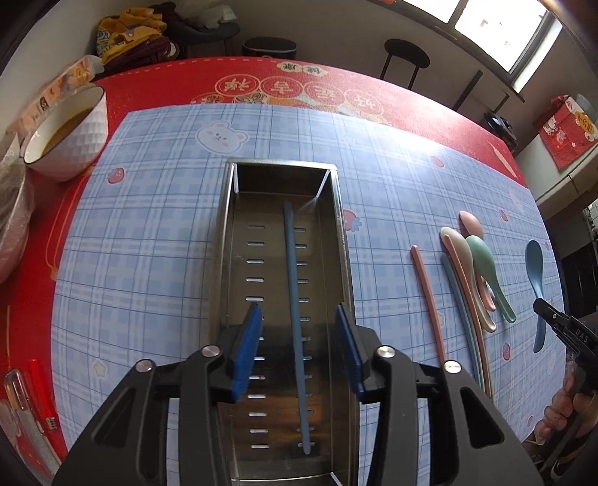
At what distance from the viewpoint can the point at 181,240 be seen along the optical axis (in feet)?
0.616

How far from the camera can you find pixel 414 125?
0.345 meters

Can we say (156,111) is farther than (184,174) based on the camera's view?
Yes

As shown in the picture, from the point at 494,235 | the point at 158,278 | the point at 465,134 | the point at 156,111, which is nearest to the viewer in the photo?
the point at 158,278

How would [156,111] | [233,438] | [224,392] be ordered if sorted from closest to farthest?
[224,392]
[233,438]
[156,111]

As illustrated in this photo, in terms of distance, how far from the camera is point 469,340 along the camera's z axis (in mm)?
193

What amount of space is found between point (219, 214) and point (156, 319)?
10.3 cm

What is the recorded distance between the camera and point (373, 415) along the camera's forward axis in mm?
153

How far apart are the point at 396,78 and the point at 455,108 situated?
0.540m

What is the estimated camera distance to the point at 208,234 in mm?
195

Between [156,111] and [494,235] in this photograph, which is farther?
[494,235]

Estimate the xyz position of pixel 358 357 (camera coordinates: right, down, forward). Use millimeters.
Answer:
(21, 40, 72)

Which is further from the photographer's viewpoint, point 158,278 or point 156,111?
point 156,111

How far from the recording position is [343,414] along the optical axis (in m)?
0.129

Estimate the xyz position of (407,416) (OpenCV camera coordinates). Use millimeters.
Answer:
(30, 46, 44)

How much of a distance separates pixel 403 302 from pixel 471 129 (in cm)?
55.7

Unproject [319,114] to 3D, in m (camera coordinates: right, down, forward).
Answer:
(0.029, -0.184, 0.295)

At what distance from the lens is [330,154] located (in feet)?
0.860

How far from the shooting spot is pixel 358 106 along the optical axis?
0.329 m

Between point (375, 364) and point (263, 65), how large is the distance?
0.487m

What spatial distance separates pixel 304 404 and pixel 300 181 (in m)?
0.191

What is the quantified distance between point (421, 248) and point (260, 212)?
17.6 cm

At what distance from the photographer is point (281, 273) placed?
0.627ft
